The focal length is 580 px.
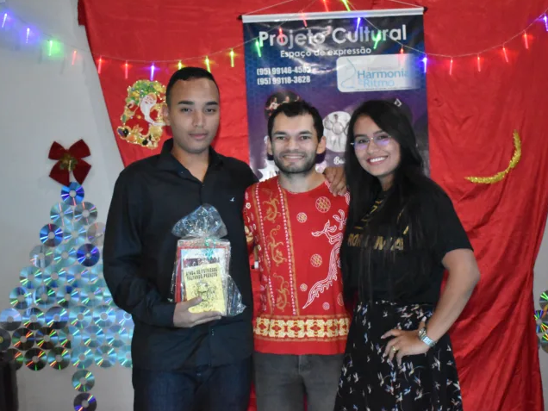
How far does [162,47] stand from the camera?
2994 mm

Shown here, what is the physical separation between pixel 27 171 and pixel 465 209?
2340 mm

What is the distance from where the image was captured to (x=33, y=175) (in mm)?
3137

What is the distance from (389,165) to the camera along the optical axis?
185 cm

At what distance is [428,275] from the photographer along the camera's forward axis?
1754 mm

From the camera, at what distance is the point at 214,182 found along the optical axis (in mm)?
2048

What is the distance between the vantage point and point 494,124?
9.88 ft

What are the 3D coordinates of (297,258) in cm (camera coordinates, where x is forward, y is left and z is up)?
(196, -8, -18)

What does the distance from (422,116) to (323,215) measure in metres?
1.29

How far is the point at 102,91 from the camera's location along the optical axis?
3.07 metres

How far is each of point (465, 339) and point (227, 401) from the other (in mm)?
1564

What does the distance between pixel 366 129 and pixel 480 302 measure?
62.0 inches

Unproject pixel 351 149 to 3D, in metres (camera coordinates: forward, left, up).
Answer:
(2.02, -0.27, 0.20)

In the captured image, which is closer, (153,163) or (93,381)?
(153,163)

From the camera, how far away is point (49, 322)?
3114mm

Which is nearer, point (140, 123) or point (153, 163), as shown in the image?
point (153, 163)

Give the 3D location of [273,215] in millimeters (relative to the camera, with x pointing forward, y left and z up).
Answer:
(2009, 1, -36)

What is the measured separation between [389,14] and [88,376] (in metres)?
2.51

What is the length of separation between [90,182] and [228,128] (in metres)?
0.81

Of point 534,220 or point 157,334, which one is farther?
point 534,220

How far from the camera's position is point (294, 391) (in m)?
1.99
